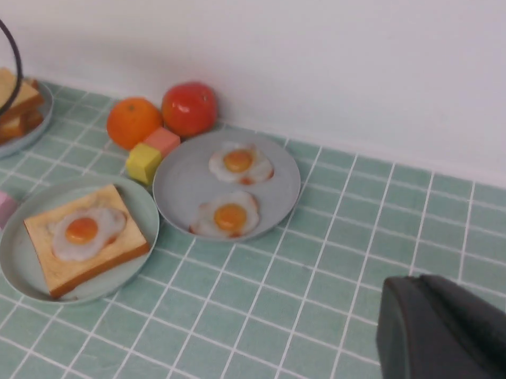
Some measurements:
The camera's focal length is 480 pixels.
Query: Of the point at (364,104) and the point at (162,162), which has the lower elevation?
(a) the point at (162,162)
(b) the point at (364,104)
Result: a
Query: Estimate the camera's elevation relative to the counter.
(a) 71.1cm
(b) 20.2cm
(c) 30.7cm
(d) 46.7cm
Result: d
